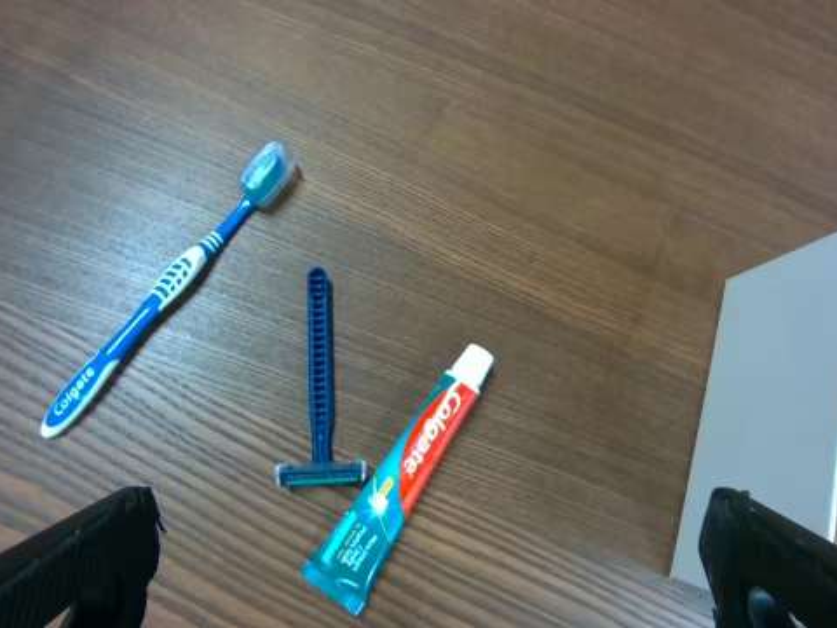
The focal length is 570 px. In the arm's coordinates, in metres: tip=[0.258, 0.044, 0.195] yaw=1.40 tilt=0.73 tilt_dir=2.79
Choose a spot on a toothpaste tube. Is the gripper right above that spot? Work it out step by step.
Toothpaste tube: pixel (396, 480)
Going straight down, the gripper lands at: (366, 482)
Gap right in the image ≈ 0.014 m
Gap up in the image ≈ 0.000 m
Image right, in the arm's axes = (cos(yaw), sin(yaw)) = (cos(1.40), sin(1.40)) = (0.170, 0.985)
Image up, in the arm's axes = (-sin(yaw), cos(yaw)) = (-0.985, 0.170)
Move = gap right · image right + gap up · image up = 0.014 · (0.170, 0.985) + 0.000 · (-0.985, 0.170) = (0.002, 0.014) m
Target = tip + move = (0.258, 0.044) + (0.002, 0.014) = (0.260, 0.058) m
Length of the move = √(0.002² + 0.014²) = 0.014 m
Lined up (within 0.02 m)? 0.014 < 0.02, so yes
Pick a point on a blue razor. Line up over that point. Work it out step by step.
Blue razor: pixel (318, 384)
Going straight down, the gripper lands at: (366, 482)
Gap right in the image ≈ -0.027 m
Gap up in the image ≈ 0.048 m
Image right, in the arm's axes = (cos(yaw), sin(yaw)) = (cos(1.40), sin(1.40)) = (0.170, 0.985)
Image up, in the arm's axes = (-sin(yaw), cos(yaw)) = (-0.985, 0.170)
Move = gap right · image right + gap up · image up = -0.027 · (0.170, 0.985) + 0.048 · (-0.985, 0.170) = (-0.052, -0.018) m
Target = tip + move = (0.258, 0.044) + (-0.052, -0.018) = (0.206, 0.026) m
Length of the move = √((-0.052)² + (-0.018)²) = 0.055 m
Lined up already (within 0.02 m)? 0.055 ≥ 0.02, so no
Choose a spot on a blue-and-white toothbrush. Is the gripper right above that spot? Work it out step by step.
Blue-and-white toothbrush: pixel (161, 286)
Going straight down, the gripper lands at: (366, 482)
Gap right in the image ≈ -0.109 m
Gap up in the image ≈ 0.094 m
Image right, in the arm's axes = (cos(yaw), sin(yaw)) = (cos(1.40), sin(1.40)) = (0.170, 0.985)
Image up, in the arm's axes = (-sin(yaw), cos(yaw)) = (-0.985, 0.170)
Move = gap right · image right + gap up · image up = -0.109 · (0.170, 0.985) + 0.094 · (-0.985, 0.170) = (-0.111, -0.091) m
Target = tip + move = (0.258, 0.044) + (-0.111, -0.091) = (0.147, -0.047) m
Length of the move = √((-0.111)² + (-0.091)²) = 0.144 m
Lined up (within 0.02 m)? 0.144 ≥ 0.02, so no
